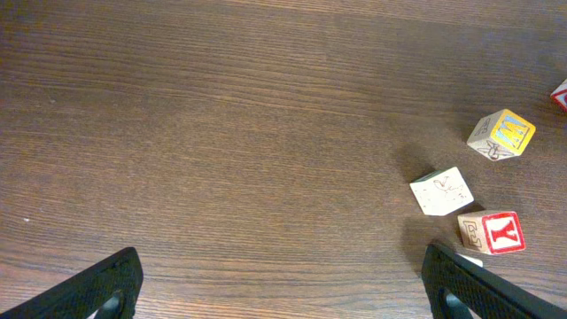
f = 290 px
[request] From this photo, how wide is the yellow block at (515,129)?
[reply] 3.0 centimetres
[request] Need depth of the yellow block at (515,129) from the camera.
[reply] 23.9 centimetres
